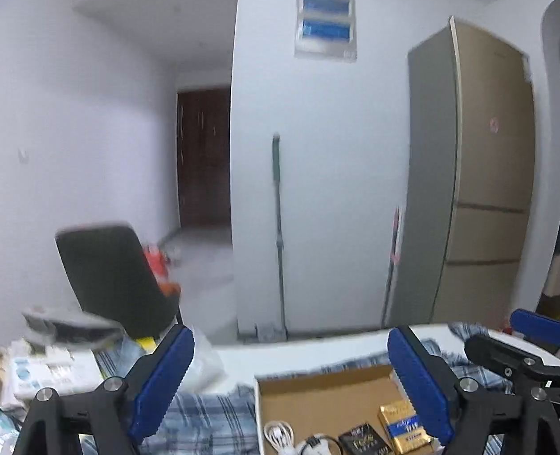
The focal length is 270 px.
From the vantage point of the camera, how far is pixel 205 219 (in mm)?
4076

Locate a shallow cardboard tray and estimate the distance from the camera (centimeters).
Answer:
(314, 390), 37.5 centimeters

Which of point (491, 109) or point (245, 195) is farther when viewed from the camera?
point (245, 195)

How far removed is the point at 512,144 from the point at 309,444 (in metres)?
1.296

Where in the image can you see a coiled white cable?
(286, 450)

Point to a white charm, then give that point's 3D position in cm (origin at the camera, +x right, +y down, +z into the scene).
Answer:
(320, 450), at (4.7, 27.1, 25.1)

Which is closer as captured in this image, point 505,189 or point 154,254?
point 505,189

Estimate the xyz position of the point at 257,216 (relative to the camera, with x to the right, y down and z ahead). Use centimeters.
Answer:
(-11.5, -5.8, 141.1)

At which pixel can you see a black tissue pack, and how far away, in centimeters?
(365, 441), 25.8 centimeters

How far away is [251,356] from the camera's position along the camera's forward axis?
0.477 m

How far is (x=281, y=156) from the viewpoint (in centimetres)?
134.5

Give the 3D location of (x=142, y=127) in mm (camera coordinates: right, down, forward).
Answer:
(-1553, -1158, 2689)

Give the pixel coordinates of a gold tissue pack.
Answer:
(403, 428)

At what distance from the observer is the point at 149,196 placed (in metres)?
2.997

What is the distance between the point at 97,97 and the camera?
1735mm

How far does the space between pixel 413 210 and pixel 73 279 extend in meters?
1.578

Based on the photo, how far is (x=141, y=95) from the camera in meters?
2.558

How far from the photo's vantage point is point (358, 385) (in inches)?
15.02

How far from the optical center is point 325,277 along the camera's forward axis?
1.499m

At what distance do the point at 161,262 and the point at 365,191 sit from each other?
1859 millimetres

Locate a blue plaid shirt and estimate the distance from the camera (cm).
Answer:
(202, 432), 26.5 cm

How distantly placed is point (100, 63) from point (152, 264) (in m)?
1.870

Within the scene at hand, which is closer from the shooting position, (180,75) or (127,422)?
(127,422)
